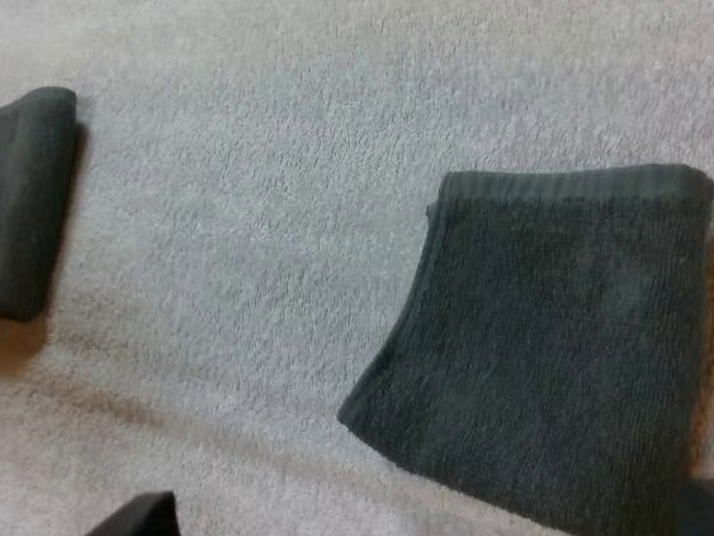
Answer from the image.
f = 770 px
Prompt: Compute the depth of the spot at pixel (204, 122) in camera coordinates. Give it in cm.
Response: Roughly 49.6 cm.

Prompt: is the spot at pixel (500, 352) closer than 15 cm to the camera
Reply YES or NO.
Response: NO.

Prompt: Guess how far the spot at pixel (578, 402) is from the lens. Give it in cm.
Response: Roughly 32.4 cm.

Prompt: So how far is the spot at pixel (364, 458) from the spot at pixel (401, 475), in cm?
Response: Roughly 2.1 cm.

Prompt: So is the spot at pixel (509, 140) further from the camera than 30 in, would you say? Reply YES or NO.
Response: NO.

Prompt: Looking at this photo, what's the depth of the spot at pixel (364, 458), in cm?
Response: Roughly 37.6 cm.

